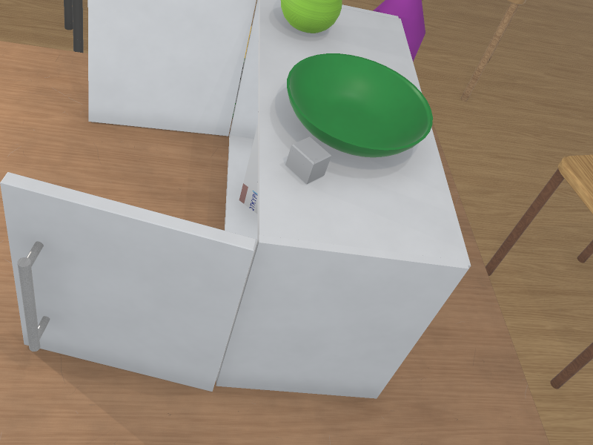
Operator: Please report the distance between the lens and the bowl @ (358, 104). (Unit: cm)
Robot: ~71.4 cm
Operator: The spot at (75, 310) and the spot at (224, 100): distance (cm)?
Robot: ~45.0 cm
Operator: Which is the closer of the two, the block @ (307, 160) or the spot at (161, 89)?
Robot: the block @ (307, 160)
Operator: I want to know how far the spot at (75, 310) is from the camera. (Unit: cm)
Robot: ~64.7 cm
